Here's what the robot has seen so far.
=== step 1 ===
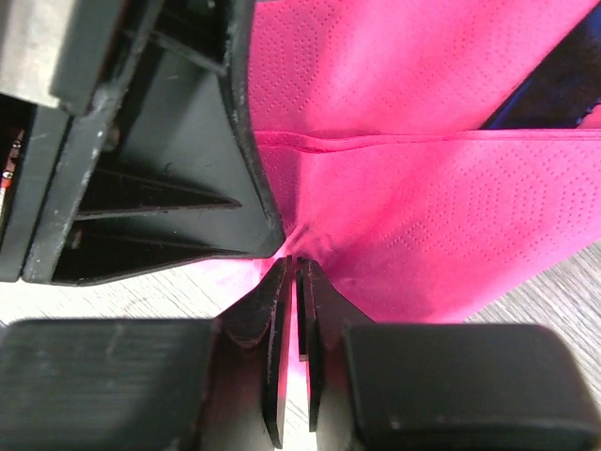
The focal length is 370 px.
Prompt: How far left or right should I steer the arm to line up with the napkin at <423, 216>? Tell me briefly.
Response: Should be 4.2 cm right.

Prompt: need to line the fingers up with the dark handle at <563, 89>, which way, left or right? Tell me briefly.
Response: Right, that's it.

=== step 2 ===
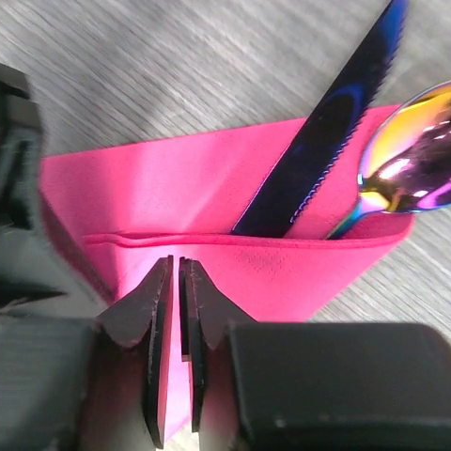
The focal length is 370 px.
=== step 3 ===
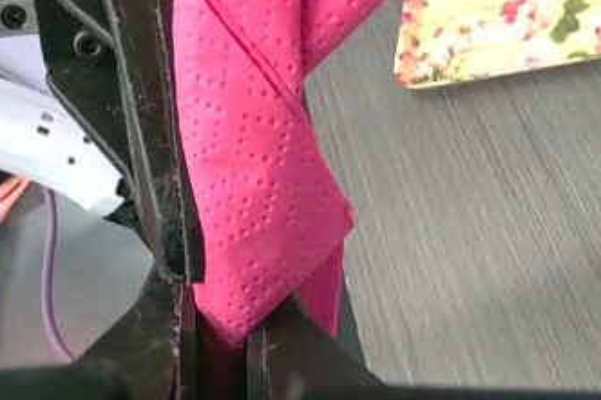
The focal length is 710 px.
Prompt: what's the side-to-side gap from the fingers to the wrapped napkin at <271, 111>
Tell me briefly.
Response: 0.6 cm right.

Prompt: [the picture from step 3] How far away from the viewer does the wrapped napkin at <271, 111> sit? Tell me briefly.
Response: Somewhere near 8.9 cm.

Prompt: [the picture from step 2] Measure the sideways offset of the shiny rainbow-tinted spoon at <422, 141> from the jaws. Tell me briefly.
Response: Around 8.1 cm right.

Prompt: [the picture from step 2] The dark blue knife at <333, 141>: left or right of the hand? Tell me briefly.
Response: Right, that's it.

